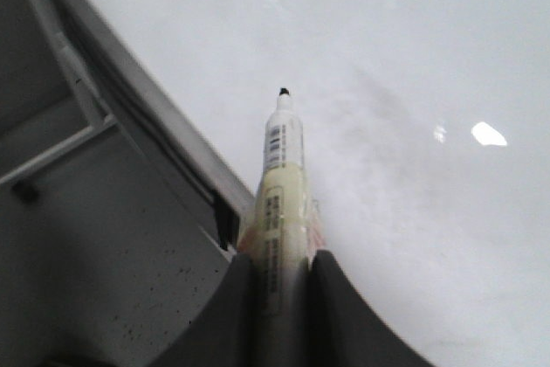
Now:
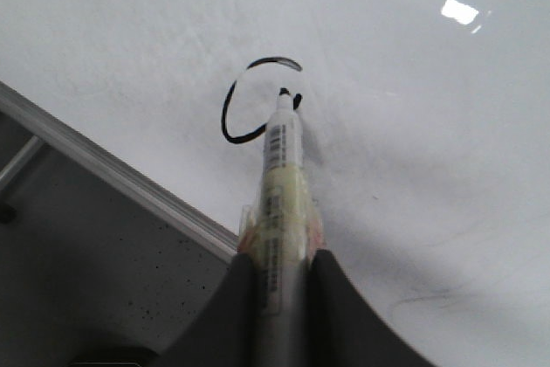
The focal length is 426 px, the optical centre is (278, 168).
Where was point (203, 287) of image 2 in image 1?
[190, 323]
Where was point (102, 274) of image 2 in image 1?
[98, 280]
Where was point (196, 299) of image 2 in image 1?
[180, 332]
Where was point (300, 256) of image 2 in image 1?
moved
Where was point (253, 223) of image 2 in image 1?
moved
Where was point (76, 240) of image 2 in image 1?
[85, 239]
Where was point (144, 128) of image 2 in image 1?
hidden
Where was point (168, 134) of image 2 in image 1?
hidden
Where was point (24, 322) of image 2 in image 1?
[9, 303]
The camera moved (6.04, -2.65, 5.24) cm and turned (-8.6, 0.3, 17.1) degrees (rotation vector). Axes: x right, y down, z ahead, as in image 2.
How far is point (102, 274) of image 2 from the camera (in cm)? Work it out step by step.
Same point in image 1: (98, 280)
Lens distortion: small
Without the rotation = (98, 280) rotated by (8.6, -0.3, -17.1) degrees = (132, 261)
Shift in x = 132 - 102 = 30 px
Pixels from centre = 132 - 278 = -146 px
Depth = (focal length × move right - pixels from centre × move ahead) / shift = (426 × 6.04 - (-146) × 5.24) / 30 = (2573.04 - (-765.04)) / 30 = 3338.08 / 30 = 111.3 cm
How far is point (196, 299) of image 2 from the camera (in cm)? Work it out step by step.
Same point in image 1: (180, 332)
Lens distortion: small
Without the rotation = (180, 332) rotated by (8.6, -0.3, -17.1) degrees = (223, 284)
Shift in x = 223 - 196 = 27 px
Pixels from centre = 223 - 278 = -55 px
Depth = (focal length × move right - pixels from centre × move ahead) / shift = (426 × 6.04 - (-55) × 5.24) / 27 = (2573.04 - (-288.2)) / 27 = 2861.24 / 27 = 106.0 cm
